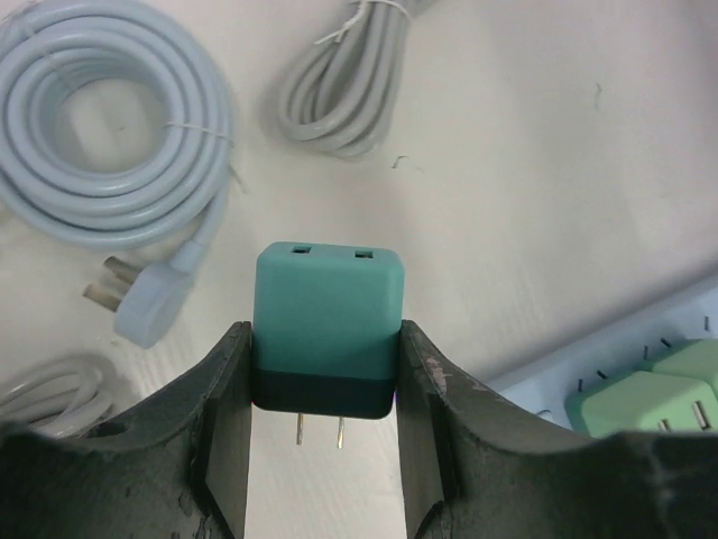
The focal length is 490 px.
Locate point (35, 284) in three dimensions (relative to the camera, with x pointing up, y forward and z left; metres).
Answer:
(-0.007, 0.211, 0.147)

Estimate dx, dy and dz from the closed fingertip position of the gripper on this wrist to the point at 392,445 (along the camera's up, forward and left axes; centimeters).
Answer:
(-6.9, 9.4, -2.6)

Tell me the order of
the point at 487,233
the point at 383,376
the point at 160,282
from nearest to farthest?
1. the point at 383,376
2. the point at 160,282
3. the point at 487,233

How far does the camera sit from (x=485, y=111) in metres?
0.277

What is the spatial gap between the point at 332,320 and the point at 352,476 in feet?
0.460

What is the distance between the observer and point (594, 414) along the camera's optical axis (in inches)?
8.49

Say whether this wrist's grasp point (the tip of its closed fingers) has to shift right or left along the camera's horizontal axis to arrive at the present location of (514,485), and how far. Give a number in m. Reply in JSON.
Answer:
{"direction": "right", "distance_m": 0.026}

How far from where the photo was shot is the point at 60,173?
184 mm

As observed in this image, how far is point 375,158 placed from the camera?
0.846 ft

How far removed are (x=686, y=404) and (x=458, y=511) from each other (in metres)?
0.172

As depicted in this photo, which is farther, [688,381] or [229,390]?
[688,381]

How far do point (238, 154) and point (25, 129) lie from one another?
0.299 ft

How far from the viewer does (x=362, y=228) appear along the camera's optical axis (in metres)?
0.252

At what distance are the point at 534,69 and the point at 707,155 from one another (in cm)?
12.6

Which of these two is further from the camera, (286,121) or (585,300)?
(585,300)

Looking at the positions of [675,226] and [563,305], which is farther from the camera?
[675,226]

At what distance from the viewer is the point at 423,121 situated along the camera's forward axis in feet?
0.876

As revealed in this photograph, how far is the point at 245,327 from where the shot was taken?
0.134m

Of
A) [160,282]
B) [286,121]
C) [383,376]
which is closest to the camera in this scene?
[383,376]

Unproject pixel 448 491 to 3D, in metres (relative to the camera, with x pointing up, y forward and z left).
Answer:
(-0.036, 0.079, -0.014)

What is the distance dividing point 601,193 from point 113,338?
275 millimetres

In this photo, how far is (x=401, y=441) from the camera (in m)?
0.133

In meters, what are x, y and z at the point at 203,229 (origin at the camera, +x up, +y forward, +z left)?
(0.018, 0.218, 0.071)

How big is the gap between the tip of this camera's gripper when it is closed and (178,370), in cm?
10.8

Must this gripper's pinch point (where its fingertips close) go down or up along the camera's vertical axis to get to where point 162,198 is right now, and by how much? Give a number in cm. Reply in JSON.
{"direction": "up", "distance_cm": 4.9}

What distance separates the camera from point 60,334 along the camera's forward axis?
0.693 ft

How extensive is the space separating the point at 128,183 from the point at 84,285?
0.060 metres
